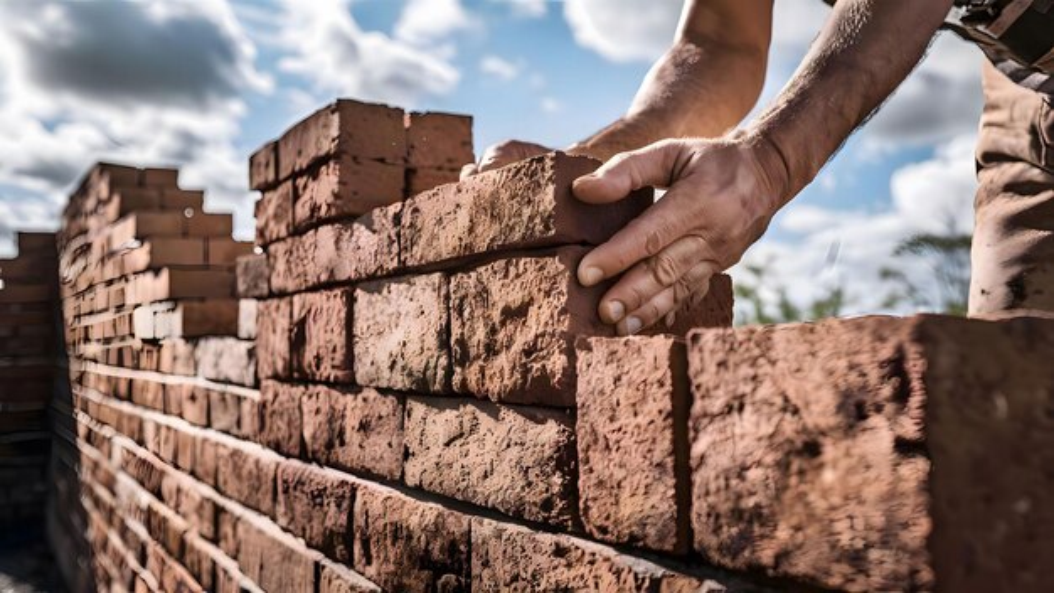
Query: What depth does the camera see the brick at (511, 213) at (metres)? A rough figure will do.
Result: Roughly 0.90 metres.
